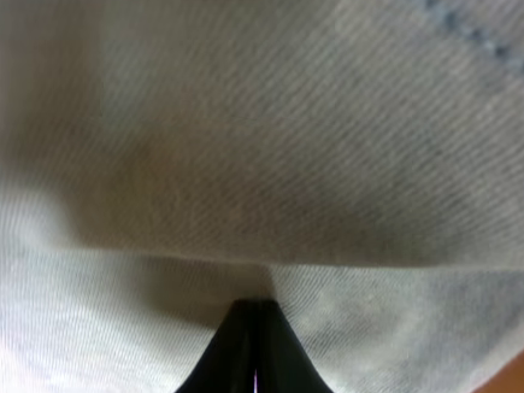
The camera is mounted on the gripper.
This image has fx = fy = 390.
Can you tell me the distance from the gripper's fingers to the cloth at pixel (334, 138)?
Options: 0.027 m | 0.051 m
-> 0.051 m
